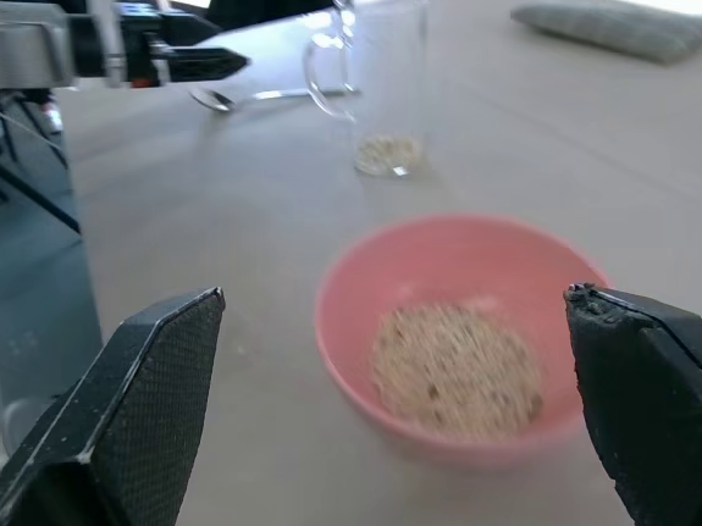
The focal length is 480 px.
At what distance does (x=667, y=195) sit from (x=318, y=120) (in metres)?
0.318

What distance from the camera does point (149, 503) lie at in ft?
0.211

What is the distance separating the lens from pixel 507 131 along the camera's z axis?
45.1cm

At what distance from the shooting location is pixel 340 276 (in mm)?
228

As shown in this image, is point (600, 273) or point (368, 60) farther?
point (368, 60)

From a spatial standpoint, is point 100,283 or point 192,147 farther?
point 192,147

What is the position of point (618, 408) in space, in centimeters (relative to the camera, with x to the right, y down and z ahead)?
(4.4, 2.4, 7.9)

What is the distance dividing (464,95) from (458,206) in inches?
8.22

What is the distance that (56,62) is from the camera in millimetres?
381

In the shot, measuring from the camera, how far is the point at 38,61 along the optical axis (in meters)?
0.375

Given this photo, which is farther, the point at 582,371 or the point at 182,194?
the point at 182,194

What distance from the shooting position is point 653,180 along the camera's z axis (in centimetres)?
36.9

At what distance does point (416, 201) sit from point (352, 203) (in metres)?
0.051

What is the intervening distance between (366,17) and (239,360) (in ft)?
0.802

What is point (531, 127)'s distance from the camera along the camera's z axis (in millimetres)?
454

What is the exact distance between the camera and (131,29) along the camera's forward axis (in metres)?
0.396

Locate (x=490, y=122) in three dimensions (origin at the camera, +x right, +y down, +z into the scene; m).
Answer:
(0.135, -0.136, 0.467)

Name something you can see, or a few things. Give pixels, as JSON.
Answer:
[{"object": "bowl", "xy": [341, 342]}]
